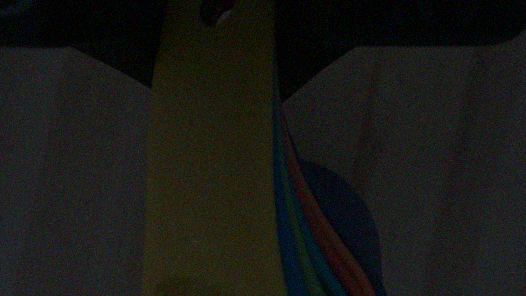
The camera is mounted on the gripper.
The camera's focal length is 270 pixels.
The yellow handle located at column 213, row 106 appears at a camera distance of 2.4 inches.
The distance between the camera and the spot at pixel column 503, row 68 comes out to 5.3 inches.
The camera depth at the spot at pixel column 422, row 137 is 5.4 inches.
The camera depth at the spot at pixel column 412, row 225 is 5.4 inches.
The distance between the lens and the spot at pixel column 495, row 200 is 5.2 inches.
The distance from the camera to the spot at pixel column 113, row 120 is 6.2 inches.
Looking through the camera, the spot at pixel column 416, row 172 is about 5.4 inches away.
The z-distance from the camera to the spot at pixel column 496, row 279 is 5.2 inches.
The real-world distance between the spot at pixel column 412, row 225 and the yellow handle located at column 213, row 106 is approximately 5.1 inches.
